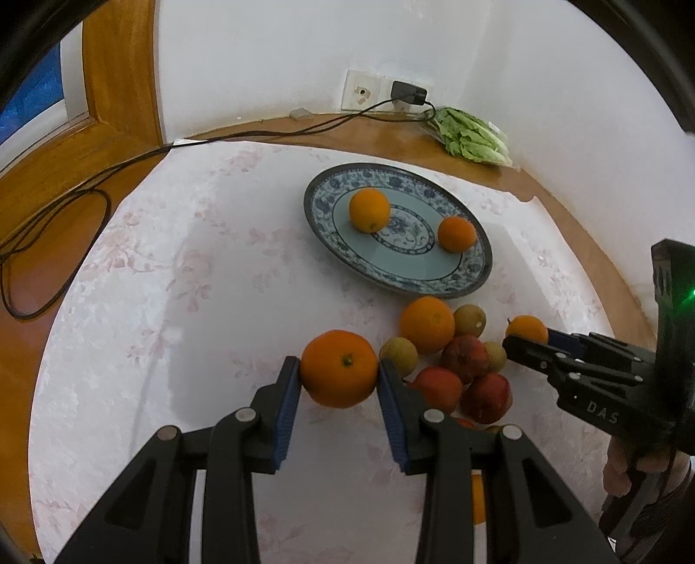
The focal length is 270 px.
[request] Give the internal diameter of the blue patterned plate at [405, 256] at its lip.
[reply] 16.3 cm
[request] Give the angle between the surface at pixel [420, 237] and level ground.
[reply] 1°
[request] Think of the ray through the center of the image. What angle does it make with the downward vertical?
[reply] 40°
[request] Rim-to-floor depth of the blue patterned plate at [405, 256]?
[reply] 1.4 cm
